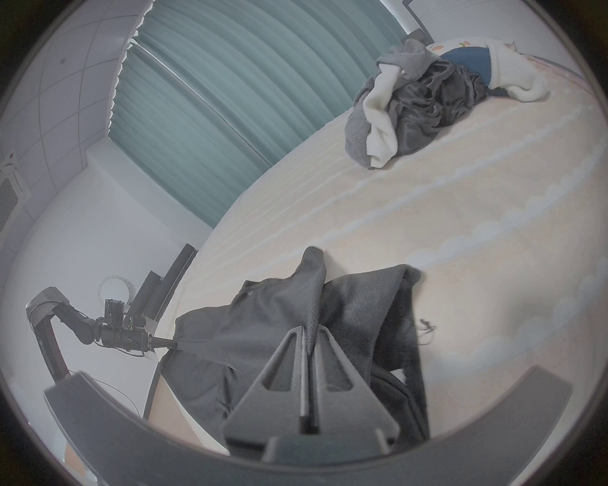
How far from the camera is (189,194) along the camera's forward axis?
6.748 feet

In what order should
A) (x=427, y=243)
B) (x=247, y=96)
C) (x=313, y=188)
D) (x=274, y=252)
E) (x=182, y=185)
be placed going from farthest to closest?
(x=182, y=185), (x=247, y=96), (x=313, y=188), (x=274, y=252), (x=427, y=243)

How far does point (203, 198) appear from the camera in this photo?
2.10m

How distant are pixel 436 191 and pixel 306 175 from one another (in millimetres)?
359

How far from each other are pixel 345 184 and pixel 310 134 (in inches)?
54.33

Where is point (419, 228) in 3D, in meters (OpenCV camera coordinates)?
(0.103, -0.013, 0.127)

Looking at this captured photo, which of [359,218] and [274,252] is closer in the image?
[359,218]

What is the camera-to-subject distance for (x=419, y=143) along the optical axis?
0.18 metres

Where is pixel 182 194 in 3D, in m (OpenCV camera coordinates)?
(-1.810, -0.734, 2.052)

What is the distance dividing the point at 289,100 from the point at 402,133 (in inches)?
56.38

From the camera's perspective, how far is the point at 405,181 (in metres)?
0.17

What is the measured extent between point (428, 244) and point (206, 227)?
2.96 m

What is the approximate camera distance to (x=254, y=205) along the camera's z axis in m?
0.68

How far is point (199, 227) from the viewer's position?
239.9 cm

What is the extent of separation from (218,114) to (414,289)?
6.425ft

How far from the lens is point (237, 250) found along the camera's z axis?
1.457ft

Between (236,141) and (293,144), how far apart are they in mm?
602

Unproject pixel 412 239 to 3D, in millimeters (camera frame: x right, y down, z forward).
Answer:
(94, -3, 126)

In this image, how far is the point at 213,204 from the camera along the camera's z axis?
7.076 ft

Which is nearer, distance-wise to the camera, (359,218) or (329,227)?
(359,218)

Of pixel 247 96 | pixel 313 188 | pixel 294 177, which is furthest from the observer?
pixel 247 96

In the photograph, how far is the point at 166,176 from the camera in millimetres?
1838

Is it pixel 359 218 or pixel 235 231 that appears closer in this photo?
pixel 359 218
